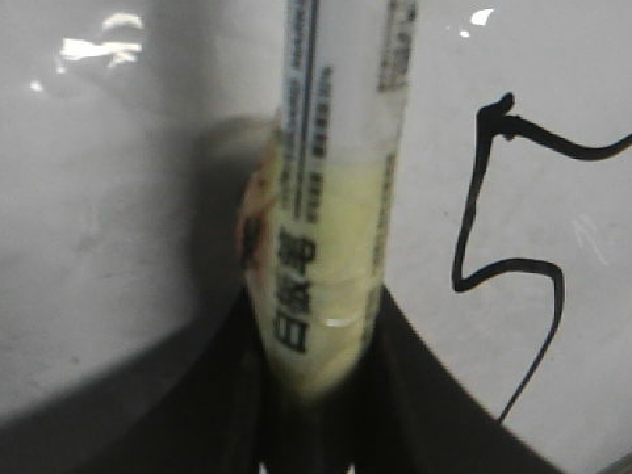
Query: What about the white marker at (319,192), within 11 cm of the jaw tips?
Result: Yep.
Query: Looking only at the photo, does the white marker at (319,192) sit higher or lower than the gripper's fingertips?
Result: Higher.
